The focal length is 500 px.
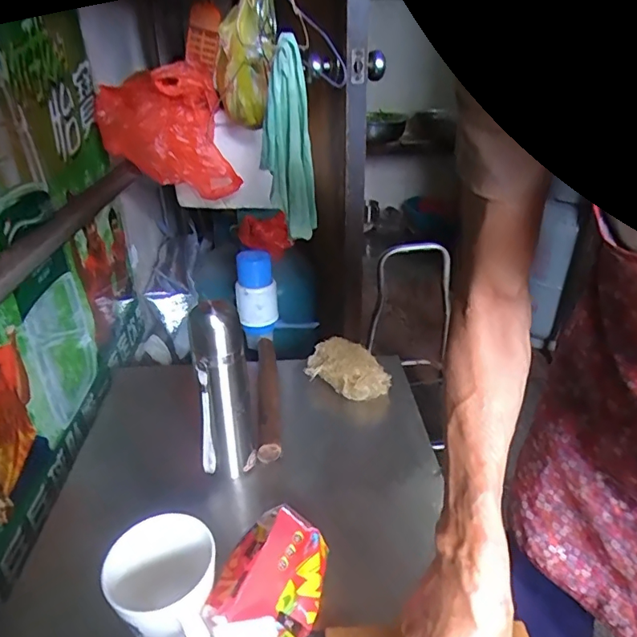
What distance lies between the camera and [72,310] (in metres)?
0.853

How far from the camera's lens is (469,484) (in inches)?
14.81

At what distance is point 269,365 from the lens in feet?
2.844

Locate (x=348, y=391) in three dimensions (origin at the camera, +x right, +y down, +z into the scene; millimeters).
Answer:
(48, 116, 797)

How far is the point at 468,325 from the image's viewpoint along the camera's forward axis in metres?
0.406

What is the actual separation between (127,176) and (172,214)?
1.663 ft

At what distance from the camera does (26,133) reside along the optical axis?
0.731 m

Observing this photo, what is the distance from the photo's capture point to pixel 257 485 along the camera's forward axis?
27.68 inches

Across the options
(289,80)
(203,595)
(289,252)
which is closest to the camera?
(203,595)

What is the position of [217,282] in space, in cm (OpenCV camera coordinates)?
(-27.0, -9.6, 133.8)

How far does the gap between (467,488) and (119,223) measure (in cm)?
98.7

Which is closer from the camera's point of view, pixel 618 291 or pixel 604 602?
pixel 618 291

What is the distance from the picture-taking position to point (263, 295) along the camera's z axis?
3.244 feet

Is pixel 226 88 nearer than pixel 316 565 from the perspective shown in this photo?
No

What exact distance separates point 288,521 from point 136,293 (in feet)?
2.835

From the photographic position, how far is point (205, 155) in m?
1.002

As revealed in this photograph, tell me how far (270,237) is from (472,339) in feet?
2.762

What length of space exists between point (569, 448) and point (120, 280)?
97.1 centimetres

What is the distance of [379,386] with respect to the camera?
0.801 metres

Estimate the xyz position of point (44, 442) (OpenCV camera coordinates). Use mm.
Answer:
(-395, 179, 720)

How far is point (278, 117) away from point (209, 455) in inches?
22.44

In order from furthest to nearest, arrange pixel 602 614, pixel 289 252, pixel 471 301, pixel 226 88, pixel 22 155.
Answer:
pixel 289 252
pixel 226 88
pixel 22 155
pixel 602 614
pixel 471 301

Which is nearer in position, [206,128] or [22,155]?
[22,155]
